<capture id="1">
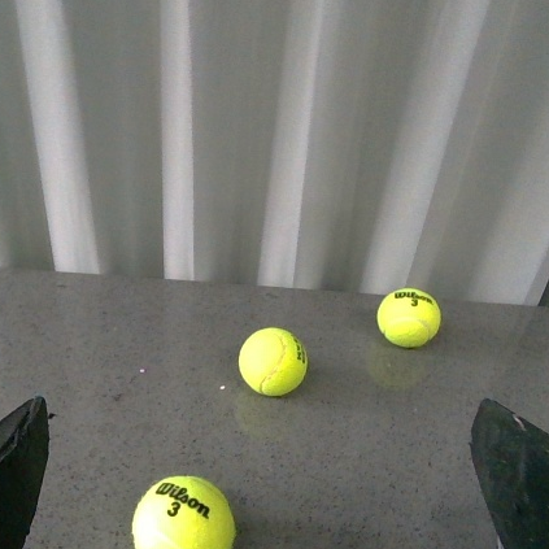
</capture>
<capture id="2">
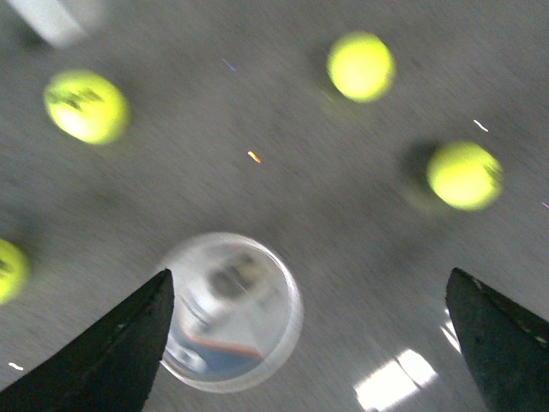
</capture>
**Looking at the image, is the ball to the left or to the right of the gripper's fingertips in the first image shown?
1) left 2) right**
1

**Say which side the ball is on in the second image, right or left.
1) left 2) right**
1

